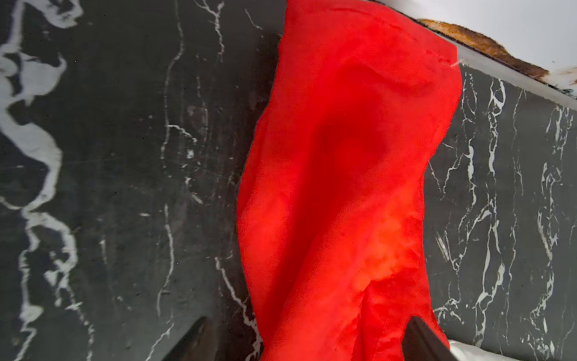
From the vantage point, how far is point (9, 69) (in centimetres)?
12.9

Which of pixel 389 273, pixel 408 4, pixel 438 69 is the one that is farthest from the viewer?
pixel 408 4

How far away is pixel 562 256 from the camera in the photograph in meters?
0.326

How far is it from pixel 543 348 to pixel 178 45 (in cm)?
46.0

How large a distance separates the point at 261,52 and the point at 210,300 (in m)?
0.135

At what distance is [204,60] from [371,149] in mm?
100

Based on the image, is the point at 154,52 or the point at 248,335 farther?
the point at 248,335

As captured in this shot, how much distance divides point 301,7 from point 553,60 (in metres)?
0.320

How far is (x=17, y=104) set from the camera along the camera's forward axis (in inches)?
5.13

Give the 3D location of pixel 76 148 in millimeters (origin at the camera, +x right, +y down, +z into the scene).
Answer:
(-95, -14, 139)

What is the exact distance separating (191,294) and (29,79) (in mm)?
118

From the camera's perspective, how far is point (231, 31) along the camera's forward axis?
0.162 metres

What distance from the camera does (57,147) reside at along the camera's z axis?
0.447ft

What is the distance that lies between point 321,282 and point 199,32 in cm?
13.8

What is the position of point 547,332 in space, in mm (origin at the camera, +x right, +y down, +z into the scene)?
(304, 166, 316)

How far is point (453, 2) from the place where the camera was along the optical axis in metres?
0.220

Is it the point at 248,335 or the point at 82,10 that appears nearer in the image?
the point at 82,10

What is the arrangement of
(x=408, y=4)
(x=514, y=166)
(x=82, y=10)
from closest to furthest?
(x=82, y=10)
(x=408, y=4)
(x=514, y=166)

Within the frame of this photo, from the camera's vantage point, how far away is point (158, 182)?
15.2 centimetres

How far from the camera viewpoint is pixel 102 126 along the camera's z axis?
0.466ft

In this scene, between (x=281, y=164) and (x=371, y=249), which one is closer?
(x=281, y=164)

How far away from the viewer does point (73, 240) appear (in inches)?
5.52

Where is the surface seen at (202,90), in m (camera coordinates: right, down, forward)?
(-0.045, -0.045, 0.158)
